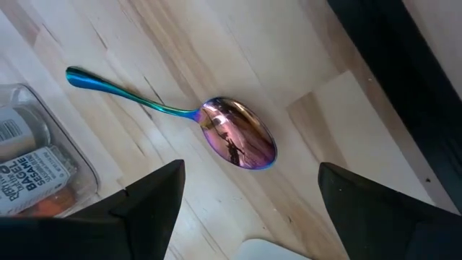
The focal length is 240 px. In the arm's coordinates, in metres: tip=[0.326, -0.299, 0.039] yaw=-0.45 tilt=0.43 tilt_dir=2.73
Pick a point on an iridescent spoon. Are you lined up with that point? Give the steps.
Iridescent spoon: at (238, 142)
Where the gripper would land: (270, 147)
Error right in the picture ≈ -0.019 m
Error up in the picture ≈ 0.000 m
Picture right, in the arm's axes = (cos(yaw), sin(yaw)) = (cos(-0.45), sin(-0.45)) = (0.900, -0.435)
Picture up, in the arm's axes = (-sin(yaw), cos(yaw)) = (0.435, 0.900)
Move = error right × picture right + error up × picture up = -0.019 × (0.900, -0.435) + 0.000 × (0.435, 0.900) = (-0.017, 0.008) m
Goal = tip + move = (0.326, -0.299) + (-0.017, 0.008) = (0.309, -0.291) m
Length of the move = √((-0.017)² + 0.008²) = 0.019 m
Lined up (within 0.02 m)? 0.019 < 0.02, so yes
